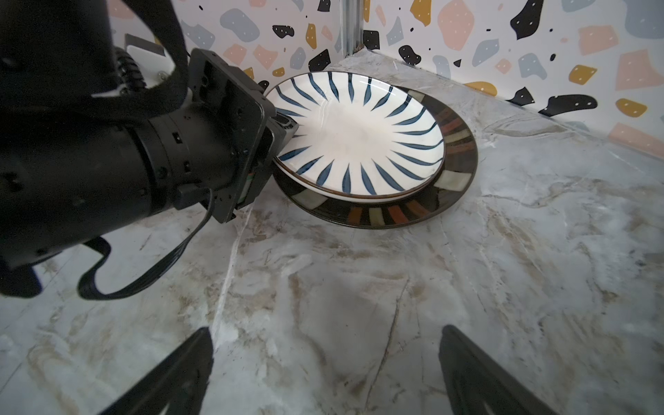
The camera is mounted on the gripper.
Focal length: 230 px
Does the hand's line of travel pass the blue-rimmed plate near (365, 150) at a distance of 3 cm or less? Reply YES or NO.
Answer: NO.
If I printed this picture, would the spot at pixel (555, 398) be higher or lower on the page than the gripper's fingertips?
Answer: Lower.
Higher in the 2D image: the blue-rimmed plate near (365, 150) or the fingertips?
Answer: The blue-rimmed plate near (365, 150).
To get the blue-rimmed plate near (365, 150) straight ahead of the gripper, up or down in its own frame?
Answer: Up.
